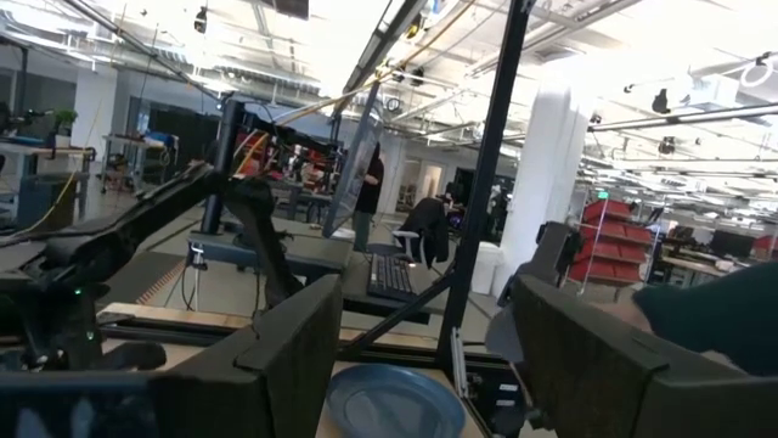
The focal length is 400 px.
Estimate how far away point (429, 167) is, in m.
5.410
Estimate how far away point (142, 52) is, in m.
5.117
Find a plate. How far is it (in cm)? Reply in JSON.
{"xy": [387, 403], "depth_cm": 74.2}
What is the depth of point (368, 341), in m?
0.910
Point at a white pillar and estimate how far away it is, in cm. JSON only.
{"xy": [563, 107], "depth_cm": 399.6}
